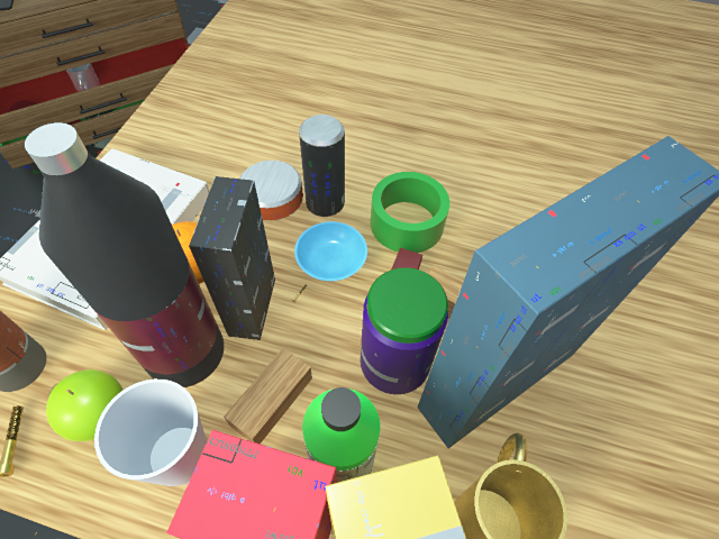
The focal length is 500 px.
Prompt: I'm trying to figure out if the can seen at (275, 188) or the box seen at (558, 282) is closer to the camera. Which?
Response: the box

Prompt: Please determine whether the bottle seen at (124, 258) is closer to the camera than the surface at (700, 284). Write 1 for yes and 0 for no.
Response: 1

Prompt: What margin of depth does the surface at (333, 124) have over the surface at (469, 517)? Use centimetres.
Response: 18.6 cm

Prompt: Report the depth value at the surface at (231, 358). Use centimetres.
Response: 56.5 cm

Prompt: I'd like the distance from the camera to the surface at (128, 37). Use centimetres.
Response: 168.9 cm

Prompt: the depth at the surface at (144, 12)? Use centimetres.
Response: 165.7 cm

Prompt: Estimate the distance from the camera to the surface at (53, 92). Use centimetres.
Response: 174.3 cm

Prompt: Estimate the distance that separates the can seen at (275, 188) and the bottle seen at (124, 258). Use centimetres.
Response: 32.6 cm

